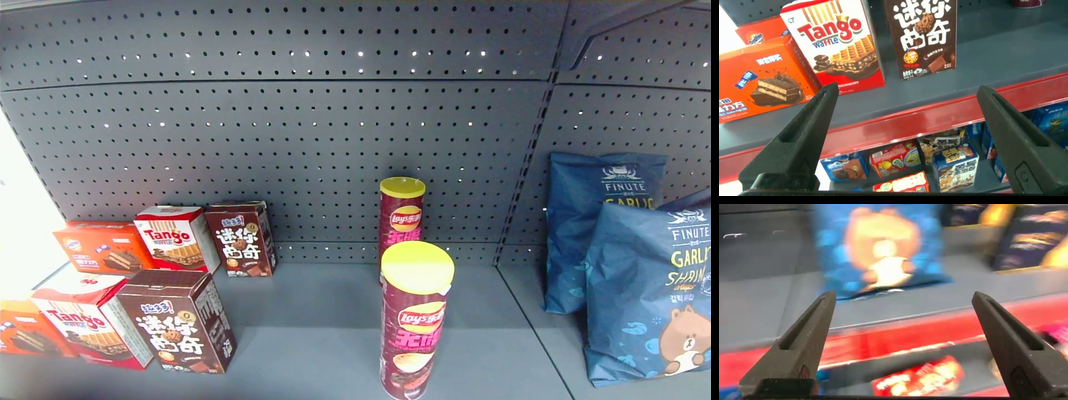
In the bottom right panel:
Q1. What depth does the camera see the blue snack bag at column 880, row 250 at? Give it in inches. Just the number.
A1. 8.4

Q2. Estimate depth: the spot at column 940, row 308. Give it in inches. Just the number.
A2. 9.5

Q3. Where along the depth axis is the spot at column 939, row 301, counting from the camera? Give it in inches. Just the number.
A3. 9.9

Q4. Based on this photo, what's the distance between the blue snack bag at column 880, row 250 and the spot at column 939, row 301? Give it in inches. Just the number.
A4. 4.3

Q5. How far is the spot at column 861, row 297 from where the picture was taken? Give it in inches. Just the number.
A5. 10.0

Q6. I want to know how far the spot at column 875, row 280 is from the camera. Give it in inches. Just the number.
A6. 9.0

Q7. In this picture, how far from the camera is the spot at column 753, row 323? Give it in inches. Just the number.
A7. 8.8

